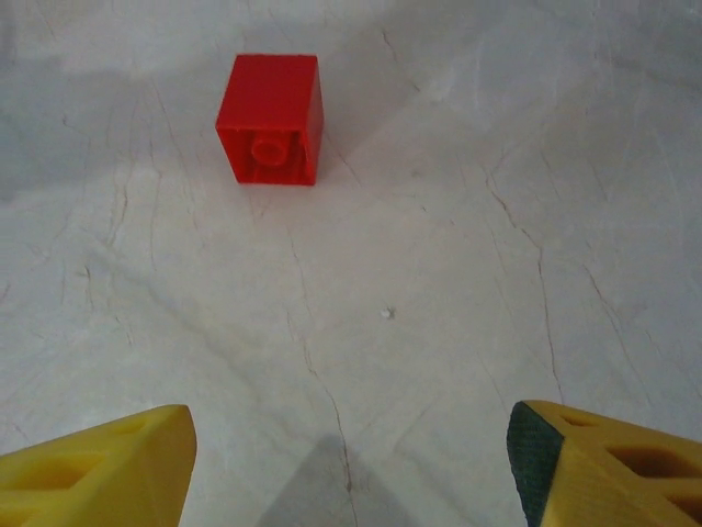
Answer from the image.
the red lego at (x=269, y=125) horizontal offset from tool tip (centimeters; use signs: + is right):
-3
tool-frame up/down offset to the red lego at (x=269, y=125) (centimeters; use signs: + is down):
-5
